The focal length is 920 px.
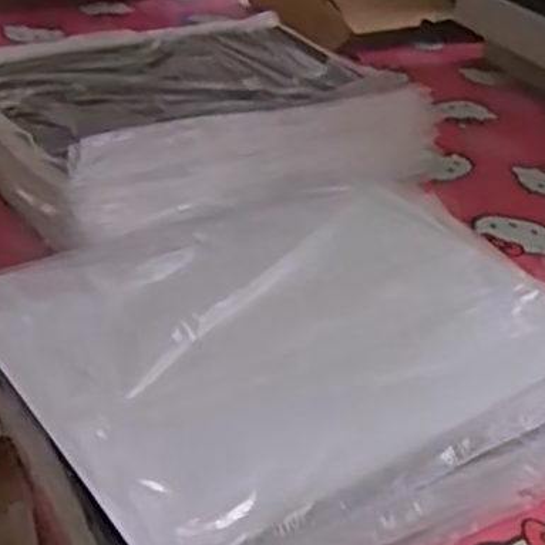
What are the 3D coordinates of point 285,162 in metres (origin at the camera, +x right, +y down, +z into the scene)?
(0.011, -0.097, 0.809)

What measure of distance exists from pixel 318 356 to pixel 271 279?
0.088 m

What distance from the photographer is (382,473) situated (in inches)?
21.48

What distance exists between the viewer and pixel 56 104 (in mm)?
834

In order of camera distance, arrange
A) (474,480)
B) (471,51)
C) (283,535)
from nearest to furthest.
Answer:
(283,535) → (474,480) → (471,51)

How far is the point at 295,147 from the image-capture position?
0.817 m

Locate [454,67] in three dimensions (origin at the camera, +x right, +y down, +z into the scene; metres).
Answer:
(0.256, -0.288, 1.260)

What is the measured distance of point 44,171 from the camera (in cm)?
75.1

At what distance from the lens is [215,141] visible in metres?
0.779

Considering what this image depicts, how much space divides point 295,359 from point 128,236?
17.6 centimetres

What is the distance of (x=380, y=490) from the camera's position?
0.532m

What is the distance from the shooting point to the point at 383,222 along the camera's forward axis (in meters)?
0.779

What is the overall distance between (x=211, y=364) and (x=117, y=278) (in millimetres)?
106

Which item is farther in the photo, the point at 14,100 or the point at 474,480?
the point at 14,100

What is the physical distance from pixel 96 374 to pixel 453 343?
0.251 metres

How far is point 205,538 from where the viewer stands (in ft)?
1.588

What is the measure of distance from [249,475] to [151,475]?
0.057 meters

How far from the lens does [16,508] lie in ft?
4.443

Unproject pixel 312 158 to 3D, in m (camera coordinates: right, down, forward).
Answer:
(0.036, -0.103, 0.823)

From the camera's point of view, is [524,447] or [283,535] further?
[524,447]

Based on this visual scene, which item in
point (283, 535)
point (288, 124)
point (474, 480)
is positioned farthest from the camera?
point (288, 124)

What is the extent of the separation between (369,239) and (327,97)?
7.47 inches

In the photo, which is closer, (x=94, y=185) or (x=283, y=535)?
(x=283, y=535)
